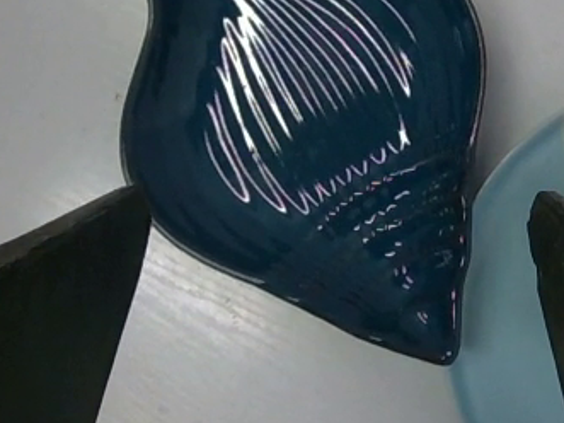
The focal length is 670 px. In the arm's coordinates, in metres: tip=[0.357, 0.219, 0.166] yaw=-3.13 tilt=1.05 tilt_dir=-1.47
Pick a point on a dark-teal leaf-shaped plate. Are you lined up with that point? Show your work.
Dark-teal leaf-shaped plate: pixel (305, 96)
Spot straight below the gripper: (396, 220)
Offset right in the picture ~ -0.036 m
Offset up in the picture ~ 0.051 m
Picture right, in the arm's axes = (cos(yaw), sin(yaw)) = (cos(-3.13), sin(-3.13)) = (-1.000, -0.012)
Picture up, in the arm's axes = (-sin(yaw), cos(yaw)) = (0.012, -1.000)
Move = offset right * picture right + offset up * picture up = -0.036 * (-1.000, -0.012) + 0.051 * (0.012, -1.000) = (0.037, -0.051) m
New position = tip + move = (0.357, 0.219) + (0.037, -0.051) = (0.394, 0.168) m
Distance to move = sqrt(0.037**2 + (-0.051)**2) = 0.063 m
Lined up (within 0.02 m)? 0.063 >= 0.02, so no
